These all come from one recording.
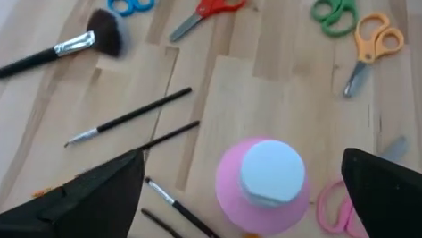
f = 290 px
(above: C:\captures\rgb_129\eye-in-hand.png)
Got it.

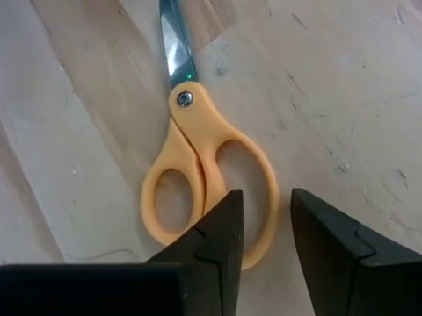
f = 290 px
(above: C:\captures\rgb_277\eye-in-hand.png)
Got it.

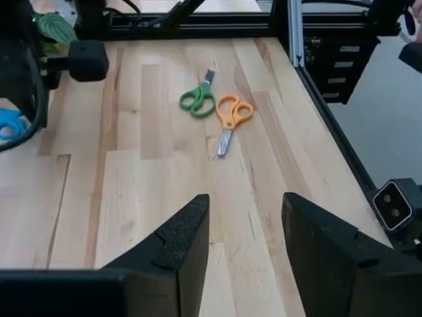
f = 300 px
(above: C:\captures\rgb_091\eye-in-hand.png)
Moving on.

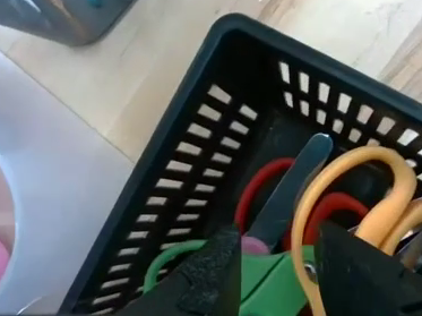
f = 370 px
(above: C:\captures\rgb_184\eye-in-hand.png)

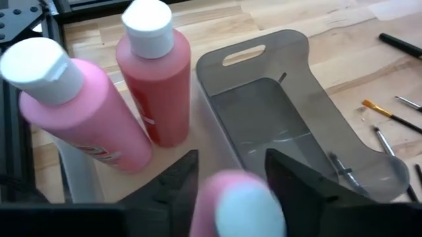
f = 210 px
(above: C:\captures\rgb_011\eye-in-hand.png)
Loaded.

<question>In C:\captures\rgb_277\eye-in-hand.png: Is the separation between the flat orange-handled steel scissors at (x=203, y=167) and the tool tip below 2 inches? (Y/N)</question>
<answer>Y</answer>
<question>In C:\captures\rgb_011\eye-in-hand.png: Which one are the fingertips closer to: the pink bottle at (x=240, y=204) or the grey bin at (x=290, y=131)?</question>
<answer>pink bottle</answer>
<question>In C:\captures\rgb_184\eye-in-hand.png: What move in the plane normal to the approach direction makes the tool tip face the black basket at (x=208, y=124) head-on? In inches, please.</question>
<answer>1 to the left; 1 up</answer>
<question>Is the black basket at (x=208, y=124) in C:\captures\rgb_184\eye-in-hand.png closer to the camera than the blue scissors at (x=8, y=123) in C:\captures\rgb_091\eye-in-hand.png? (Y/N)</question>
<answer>Y</answer>
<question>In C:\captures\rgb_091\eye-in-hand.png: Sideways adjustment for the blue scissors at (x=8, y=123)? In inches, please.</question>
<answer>12 to the left</answer>
